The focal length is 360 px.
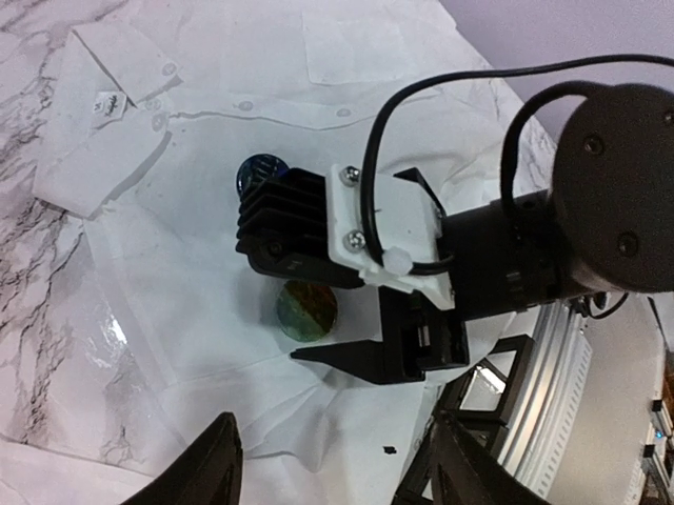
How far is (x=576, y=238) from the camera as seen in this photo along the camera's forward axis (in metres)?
0.082

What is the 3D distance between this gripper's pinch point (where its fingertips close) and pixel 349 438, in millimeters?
155

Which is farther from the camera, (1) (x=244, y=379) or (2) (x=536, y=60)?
(2) (x=536, y=60)

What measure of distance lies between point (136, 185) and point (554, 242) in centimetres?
24.1

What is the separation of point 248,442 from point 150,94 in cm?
25.5

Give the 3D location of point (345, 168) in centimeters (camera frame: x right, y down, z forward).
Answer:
(0.4, -2.9, 12.9)

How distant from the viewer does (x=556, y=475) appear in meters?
0.326

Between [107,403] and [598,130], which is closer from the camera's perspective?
[598,130]

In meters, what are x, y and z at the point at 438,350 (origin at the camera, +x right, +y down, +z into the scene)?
(0.046, 0.046, 0.151)

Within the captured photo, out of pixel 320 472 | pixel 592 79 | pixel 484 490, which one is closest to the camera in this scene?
pixel 484 490

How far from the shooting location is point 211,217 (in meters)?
0.227

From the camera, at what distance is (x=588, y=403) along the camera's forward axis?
15.40 inches

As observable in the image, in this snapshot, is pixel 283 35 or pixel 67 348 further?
pixel 283 35

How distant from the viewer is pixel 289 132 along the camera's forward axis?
0.904ft

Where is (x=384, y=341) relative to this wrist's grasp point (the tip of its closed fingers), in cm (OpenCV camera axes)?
(2.4, -0.9, 7.1)

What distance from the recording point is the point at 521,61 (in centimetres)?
50.6

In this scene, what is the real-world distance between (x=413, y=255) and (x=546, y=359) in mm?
343

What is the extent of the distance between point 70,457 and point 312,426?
0.512 ft

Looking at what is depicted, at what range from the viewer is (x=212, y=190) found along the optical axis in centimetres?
23.3

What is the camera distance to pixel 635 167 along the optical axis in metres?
0.071

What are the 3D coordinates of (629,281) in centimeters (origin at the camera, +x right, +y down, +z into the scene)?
(7.9, 0.9, 7.3)

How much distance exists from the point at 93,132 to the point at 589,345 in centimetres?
63.1

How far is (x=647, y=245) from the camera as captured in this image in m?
0.070

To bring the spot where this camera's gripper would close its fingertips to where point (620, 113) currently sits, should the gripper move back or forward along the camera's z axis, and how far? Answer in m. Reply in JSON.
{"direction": "back", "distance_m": 0.020}

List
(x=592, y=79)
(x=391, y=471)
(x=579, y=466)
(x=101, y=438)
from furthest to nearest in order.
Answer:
(x=592, y=79), (x=579, y=466), (x=391, y=471), (x=101, y=438)

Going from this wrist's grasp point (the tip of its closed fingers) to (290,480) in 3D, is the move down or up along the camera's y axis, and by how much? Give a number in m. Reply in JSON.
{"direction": "down", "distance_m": 0.098}

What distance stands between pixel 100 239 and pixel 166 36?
19.0 cm
